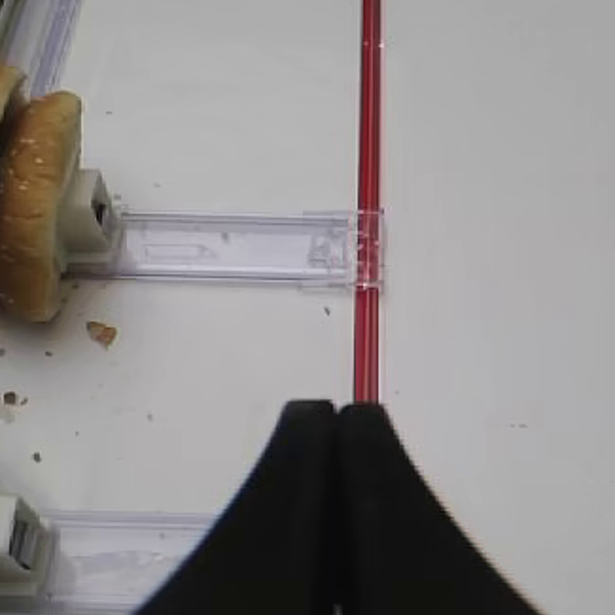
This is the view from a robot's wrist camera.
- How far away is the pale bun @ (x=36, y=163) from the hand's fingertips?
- 23.7 cm
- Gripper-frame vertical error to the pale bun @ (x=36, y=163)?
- down: 3.5 cm
